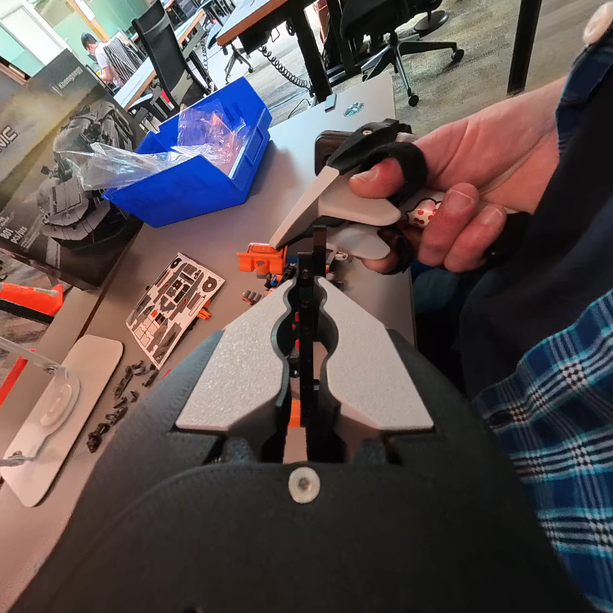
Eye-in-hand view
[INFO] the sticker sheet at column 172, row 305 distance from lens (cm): 39
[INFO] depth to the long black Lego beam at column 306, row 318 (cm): 13
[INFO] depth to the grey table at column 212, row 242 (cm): 44
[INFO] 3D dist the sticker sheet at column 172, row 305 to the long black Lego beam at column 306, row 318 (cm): 33
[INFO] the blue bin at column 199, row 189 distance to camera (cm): 43
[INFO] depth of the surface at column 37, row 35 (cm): 403
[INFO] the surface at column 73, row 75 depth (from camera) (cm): 50
